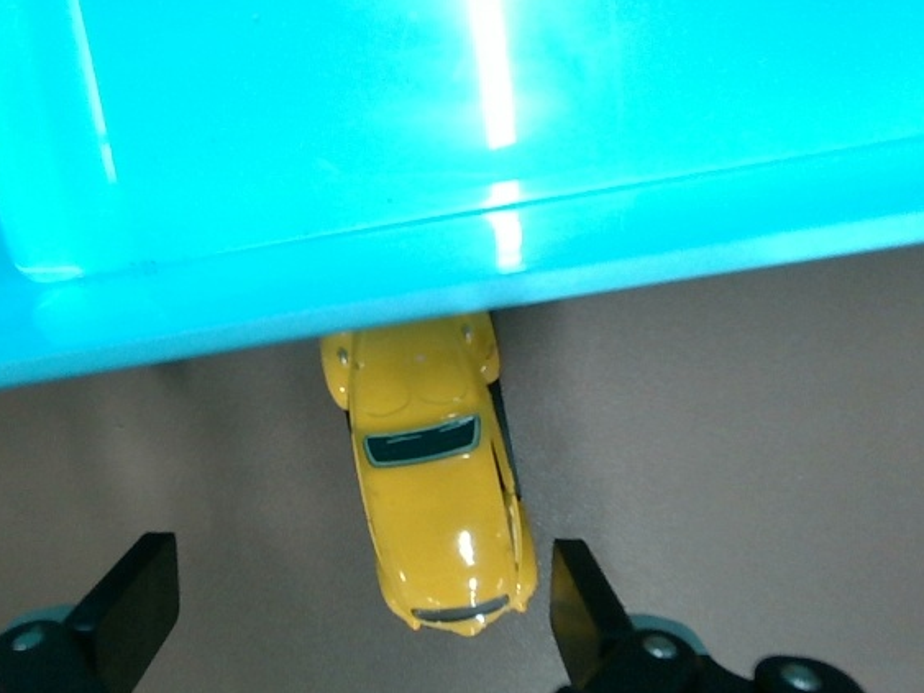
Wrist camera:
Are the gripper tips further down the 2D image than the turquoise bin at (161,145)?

yes

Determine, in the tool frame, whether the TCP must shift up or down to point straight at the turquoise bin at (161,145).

up

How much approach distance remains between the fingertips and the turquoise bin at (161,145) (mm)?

29 mm

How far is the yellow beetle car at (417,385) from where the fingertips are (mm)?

51 mm

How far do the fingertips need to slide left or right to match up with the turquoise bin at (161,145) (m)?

0.060 m to the left

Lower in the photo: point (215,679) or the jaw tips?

point (215,679)

